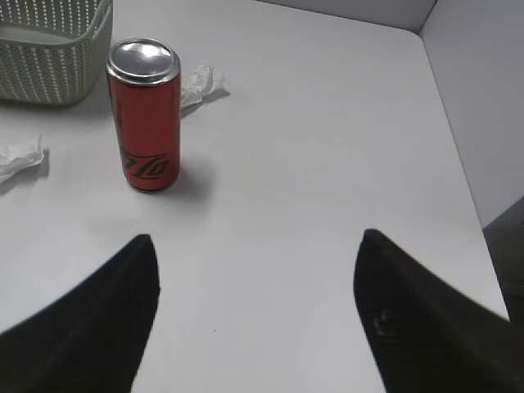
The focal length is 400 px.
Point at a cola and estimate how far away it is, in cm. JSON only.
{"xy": [146, 115], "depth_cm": 31.3}
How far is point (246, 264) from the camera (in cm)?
36.4
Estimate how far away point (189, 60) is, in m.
0.533
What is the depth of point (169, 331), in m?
0.319
